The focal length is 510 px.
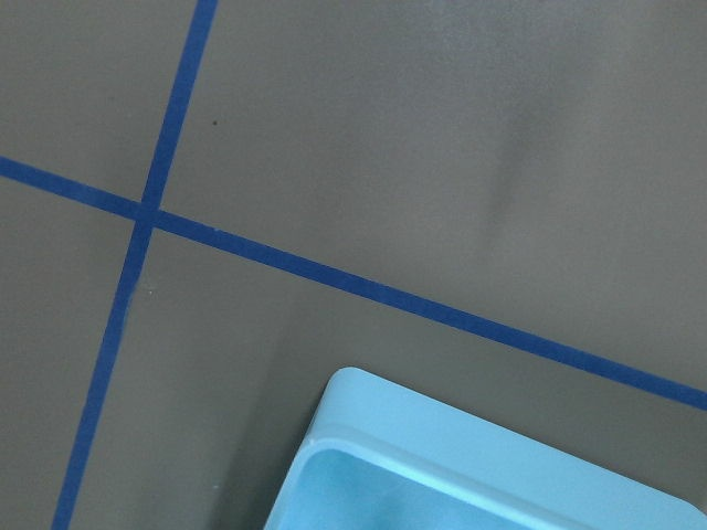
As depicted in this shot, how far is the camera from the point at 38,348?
0.998 ft

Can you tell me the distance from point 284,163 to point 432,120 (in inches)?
3.31

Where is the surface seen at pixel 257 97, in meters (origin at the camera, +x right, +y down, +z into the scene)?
(-0.052, -0.090, 0.278)

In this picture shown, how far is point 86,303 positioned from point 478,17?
0.891 feet

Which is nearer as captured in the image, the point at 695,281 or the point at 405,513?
the point at 695,281

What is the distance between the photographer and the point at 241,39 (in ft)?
0.899

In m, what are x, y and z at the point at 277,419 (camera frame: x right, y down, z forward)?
(-0.045, 0.093, 0.304)

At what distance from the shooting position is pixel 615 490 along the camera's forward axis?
0.881 ft

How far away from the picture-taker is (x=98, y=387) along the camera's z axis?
306 millimetres

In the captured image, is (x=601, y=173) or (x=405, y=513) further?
(x=405, y=513)

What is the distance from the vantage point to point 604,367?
11.42 inches

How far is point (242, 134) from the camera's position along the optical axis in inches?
11.06

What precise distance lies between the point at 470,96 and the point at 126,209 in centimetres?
20.1

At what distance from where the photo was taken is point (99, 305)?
0.299 m

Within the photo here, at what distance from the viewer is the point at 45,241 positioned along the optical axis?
0.967 feet

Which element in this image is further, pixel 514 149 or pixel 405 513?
pixel 405 513

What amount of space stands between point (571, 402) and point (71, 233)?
305mm

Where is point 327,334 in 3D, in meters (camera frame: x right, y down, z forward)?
(-0.015, 0.041, 0.295)

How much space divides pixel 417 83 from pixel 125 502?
305mm

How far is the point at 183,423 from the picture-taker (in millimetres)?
307

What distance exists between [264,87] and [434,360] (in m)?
0.180
